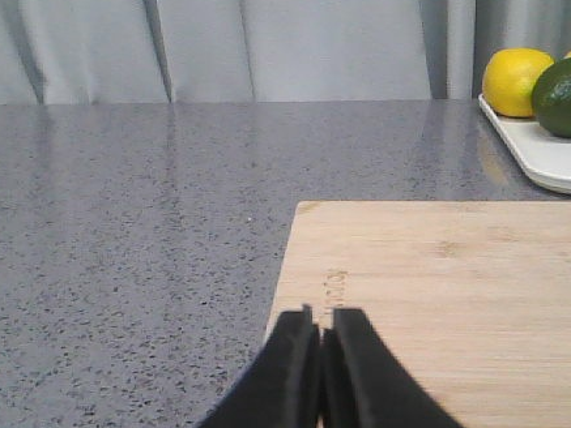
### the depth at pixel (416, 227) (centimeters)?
33.7 cm.

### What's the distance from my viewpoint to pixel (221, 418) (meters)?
0.081 m.

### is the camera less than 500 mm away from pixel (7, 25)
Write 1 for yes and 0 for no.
0

